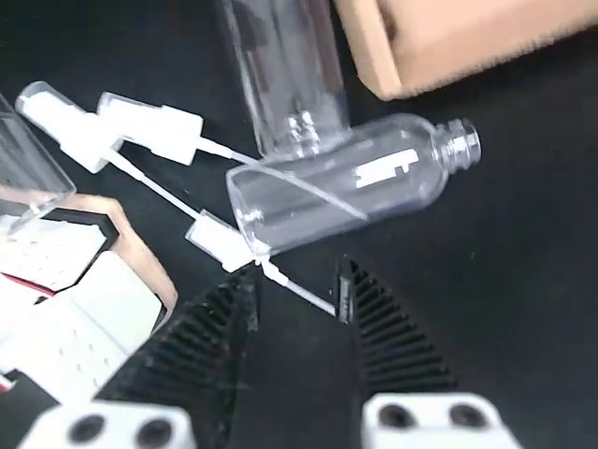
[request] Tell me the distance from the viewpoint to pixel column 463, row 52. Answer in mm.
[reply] about 164 mm
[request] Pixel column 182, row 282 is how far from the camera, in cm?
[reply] about 23.7 cm
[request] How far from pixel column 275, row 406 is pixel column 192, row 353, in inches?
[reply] about 8.4 in
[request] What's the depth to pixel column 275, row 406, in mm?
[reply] about 286 mm
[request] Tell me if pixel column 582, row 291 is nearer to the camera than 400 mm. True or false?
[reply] true
